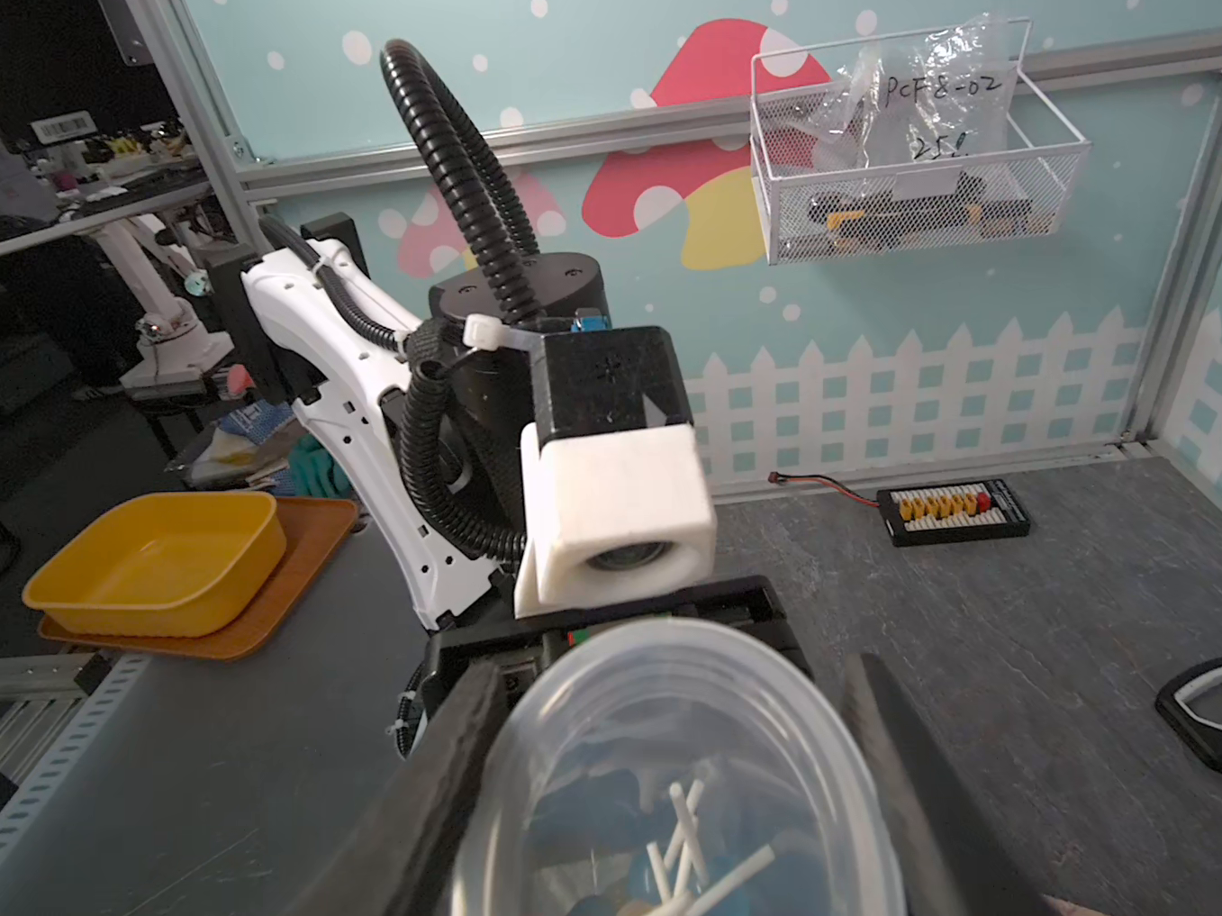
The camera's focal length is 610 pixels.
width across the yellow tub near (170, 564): 25.6 cm.
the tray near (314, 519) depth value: 80.4 cm.
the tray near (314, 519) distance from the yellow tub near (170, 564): 17.0 cm.
